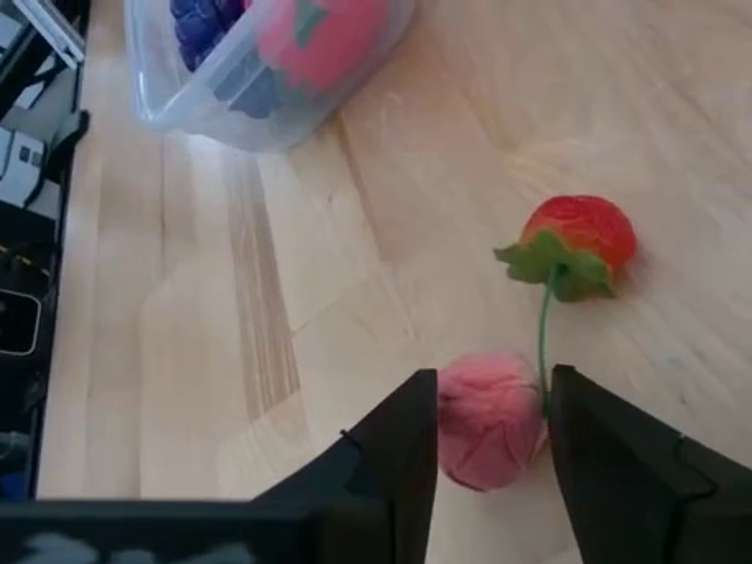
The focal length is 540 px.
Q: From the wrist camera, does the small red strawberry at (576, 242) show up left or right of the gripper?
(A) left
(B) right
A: B
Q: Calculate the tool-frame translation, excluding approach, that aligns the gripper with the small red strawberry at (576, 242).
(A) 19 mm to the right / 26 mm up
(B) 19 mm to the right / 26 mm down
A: A
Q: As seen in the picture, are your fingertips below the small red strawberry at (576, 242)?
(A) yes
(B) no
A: A
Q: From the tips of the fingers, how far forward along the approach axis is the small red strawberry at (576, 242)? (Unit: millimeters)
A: 17 mm
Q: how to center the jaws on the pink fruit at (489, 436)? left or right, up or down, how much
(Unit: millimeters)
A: 1 mm to the left / 6 mm down
